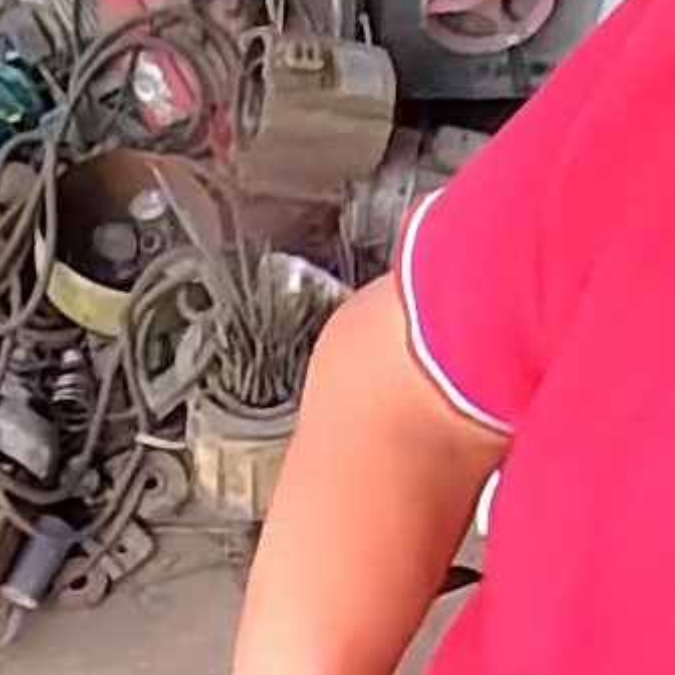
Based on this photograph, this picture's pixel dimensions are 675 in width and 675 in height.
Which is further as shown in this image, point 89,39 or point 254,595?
point 89,39

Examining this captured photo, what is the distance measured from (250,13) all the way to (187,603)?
0.964m

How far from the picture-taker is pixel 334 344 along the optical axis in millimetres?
526

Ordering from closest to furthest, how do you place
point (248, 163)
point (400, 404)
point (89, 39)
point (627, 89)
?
1. point (627, 89)
2. point (400, 404)
3. point (248, 163)
4. point (89, 39)

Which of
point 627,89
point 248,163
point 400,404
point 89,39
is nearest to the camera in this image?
point 627,89

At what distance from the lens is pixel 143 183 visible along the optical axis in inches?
65.97

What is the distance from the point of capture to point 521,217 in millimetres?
413

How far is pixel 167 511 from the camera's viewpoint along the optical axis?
1.618 m

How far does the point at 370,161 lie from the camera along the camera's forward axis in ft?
5.097

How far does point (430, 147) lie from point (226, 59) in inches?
18.35

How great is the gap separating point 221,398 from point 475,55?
0.671 m

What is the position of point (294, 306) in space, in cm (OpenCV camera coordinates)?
(-4.8, -3.4, 135.9)

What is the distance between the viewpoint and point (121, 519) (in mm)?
1594

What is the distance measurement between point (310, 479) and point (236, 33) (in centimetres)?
149.3

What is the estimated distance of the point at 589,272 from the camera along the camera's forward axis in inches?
12.95

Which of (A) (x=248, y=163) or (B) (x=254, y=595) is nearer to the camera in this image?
(B) (x=254, y=595)

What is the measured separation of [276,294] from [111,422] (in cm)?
40.7

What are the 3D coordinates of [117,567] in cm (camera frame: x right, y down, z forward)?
(-28.8, 30.1, 157.4)

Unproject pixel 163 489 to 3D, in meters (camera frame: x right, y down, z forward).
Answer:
(-0.233, 0.203, 1.619)

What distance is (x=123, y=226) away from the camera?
1.652 metres

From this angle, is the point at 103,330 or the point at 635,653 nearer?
the point at 635,653

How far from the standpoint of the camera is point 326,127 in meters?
1.499

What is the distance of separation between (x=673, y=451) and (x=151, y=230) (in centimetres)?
145.9
